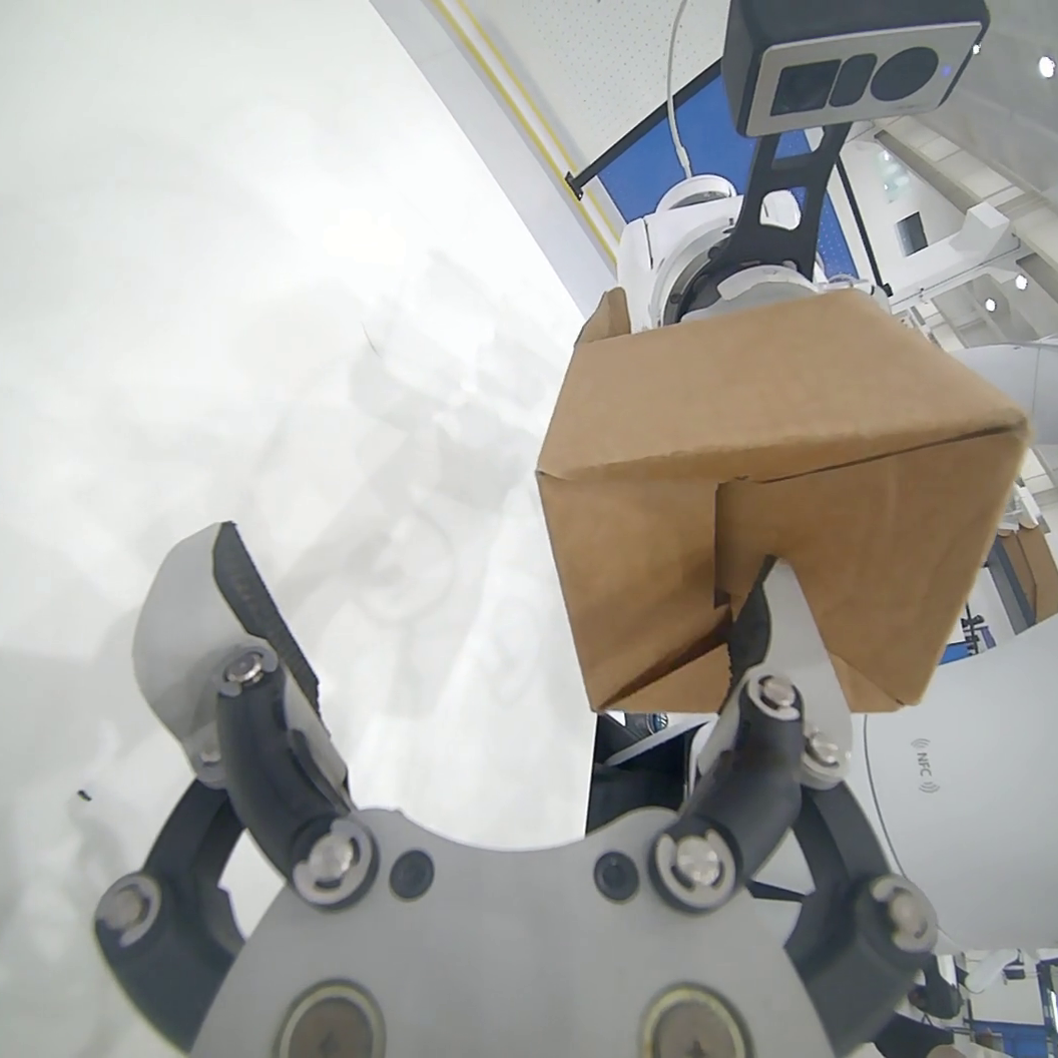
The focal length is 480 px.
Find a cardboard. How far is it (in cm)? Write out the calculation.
Pixel: (809, 431)
Opposite edges: (543, 502), (1005, 500)
Apparent size = sqrt((1005 - 543)^2 + (502 - 500)^2) = 462 px
Real size: about 7.8 cm
Depth = focal length * real size / apparent size = 480 * 7.8 / 462 = 8.1 cm
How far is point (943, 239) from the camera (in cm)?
420.7
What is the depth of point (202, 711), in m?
0.077
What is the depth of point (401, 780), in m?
0.234
